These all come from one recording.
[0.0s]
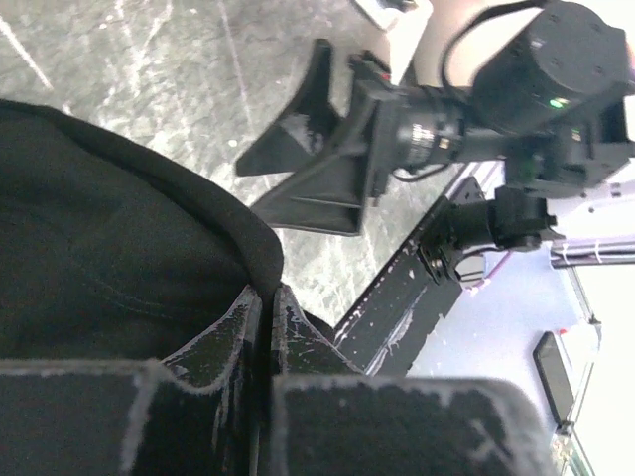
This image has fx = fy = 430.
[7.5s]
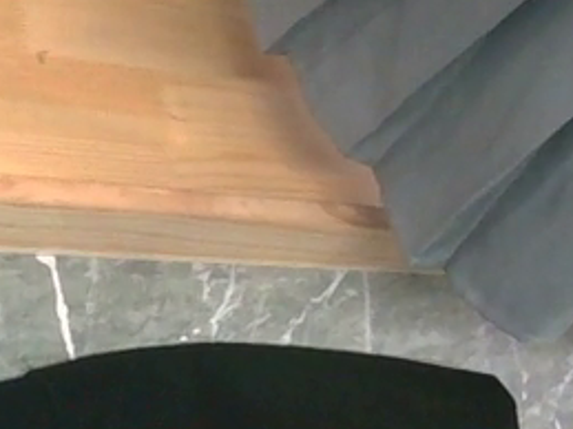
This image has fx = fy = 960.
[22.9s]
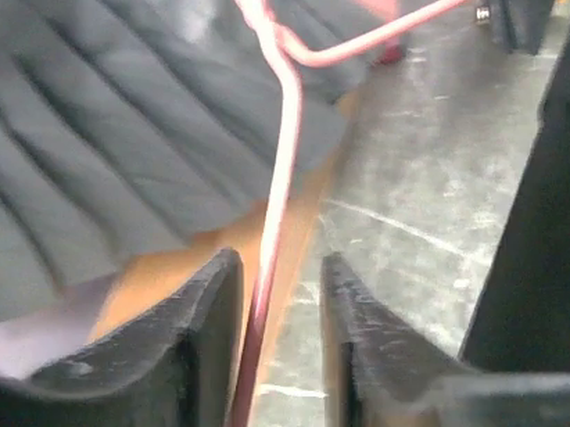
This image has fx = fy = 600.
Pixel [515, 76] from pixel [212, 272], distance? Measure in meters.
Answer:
about 0.570 meters
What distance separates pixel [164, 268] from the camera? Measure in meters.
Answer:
about 0.783 meters
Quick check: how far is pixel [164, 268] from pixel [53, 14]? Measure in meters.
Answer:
about 0.409 meters
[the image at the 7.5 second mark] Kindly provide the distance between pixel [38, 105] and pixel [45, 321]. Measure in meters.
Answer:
about 0.142 meters
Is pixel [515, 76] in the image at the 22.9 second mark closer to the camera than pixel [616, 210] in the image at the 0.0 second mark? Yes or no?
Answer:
no
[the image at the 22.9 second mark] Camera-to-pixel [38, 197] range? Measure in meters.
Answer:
about 0.575 meters
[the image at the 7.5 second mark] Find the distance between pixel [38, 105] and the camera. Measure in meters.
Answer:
about 0.581 meters
